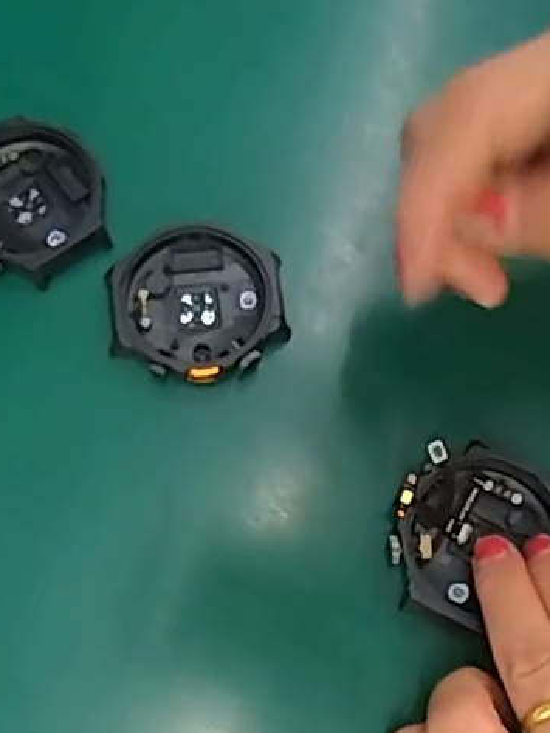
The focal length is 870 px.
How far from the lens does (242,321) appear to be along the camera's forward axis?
0.887 feet

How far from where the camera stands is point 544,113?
17.4 cm

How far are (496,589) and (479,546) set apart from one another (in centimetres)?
1.8

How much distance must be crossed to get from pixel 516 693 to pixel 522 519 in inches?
2.41

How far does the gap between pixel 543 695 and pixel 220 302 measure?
145 mm

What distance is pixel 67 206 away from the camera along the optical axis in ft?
0.920

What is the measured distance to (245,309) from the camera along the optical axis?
27.2 cm

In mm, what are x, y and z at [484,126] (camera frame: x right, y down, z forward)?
(41, -47, 176)

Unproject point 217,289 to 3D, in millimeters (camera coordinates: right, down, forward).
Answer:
(-18, -24, 275)

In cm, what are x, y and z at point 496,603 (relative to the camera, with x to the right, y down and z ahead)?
(5.8, 6.2, 22.4)

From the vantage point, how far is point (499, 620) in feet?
0.720

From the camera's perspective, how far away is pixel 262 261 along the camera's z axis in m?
0.271

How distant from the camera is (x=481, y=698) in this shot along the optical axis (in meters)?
0.205

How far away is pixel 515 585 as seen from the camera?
8.97 inches

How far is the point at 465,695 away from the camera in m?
0.206
